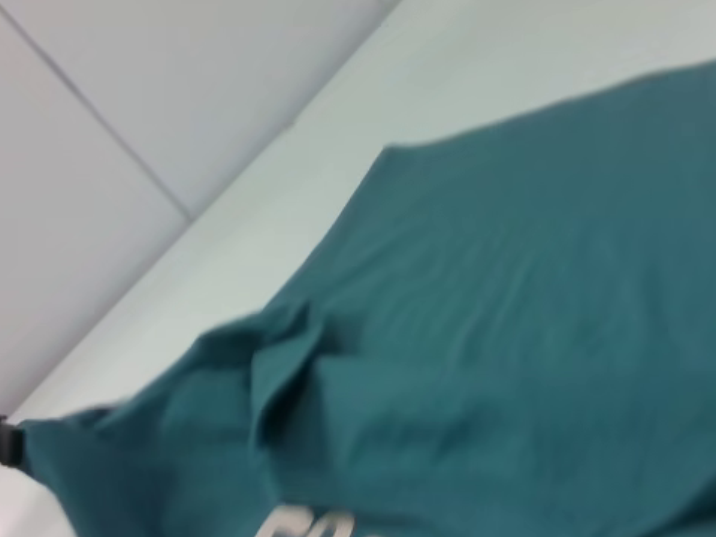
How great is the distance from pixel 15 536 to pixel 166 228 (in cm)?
43.1

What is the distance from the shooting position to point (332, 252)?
669 millimetres

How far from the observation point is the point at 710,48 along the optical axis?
0.536 meters

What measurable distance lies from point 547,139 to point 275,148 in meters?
0.502

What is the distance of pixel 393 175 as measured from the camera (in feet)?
2.325

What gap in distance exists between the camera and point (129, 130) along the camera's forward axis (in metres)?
1.008

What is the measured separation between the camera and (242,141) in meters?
1.083

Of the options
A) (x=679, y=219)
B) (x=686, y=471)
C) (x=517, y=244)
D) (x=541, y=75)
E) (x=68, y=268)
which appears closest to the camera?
(x=686, y=471)

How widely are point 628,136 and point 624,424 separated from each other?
0.226 metres

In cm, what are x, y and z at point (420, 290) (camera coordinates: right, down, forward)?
(3.8, 1.3, 54.0)

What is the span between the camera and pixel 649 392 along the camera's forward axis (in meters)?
0.351

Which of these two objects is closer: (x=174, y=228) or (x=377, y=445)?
(x=377, y=445)

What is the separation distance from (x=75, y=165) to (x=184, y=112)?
0.137 m

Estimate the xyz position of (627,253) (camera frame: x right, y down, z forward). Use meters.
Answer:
(0.130, -0.007, 0.435)

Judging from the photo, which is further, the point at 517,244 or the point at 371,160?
the point at 371,160

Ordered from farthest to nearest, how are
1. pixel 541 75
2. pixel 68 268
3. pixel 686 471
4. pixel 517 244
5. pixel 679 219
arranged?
pixel 68 268, pixel 541 75, pixel 517 244, pixel 679 219, pixel 686 471

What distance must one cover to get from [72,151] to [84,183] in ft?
0.113

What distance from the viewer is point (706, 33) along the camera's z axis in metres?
0.555

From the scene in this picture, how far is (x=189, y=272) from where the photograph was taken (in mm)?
910

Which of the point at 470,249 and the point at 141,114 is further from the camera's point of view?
the point at 141,114

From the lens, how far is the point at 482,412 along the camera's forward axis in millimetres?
403

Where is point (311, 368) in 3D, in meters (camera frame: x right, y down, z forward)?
(-0.027, 0.058, 0.527)

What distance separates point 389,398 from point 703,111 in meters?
0.229
